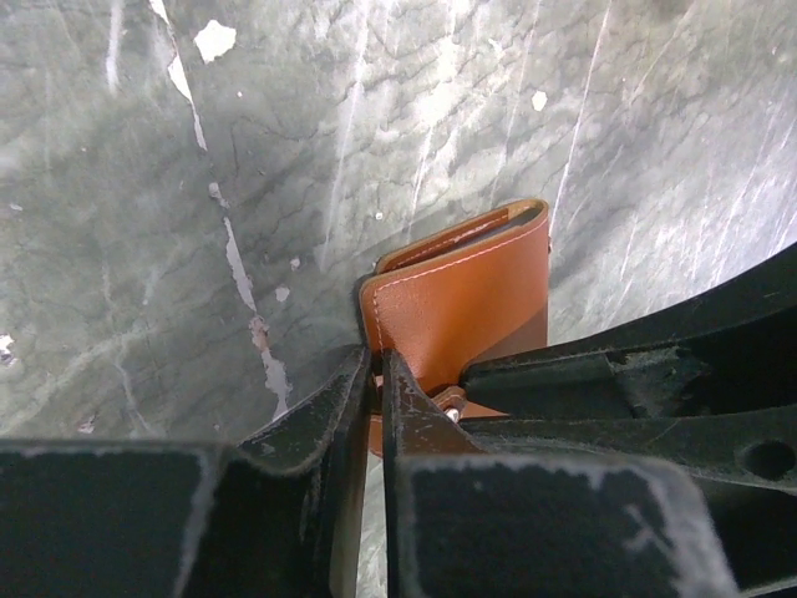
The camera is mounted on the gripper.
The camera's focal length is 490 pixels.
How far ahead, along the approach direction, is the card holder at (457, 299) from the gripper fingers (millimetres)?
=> 18 mm
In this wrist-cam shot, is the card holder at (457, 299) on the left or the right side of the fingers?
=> Right
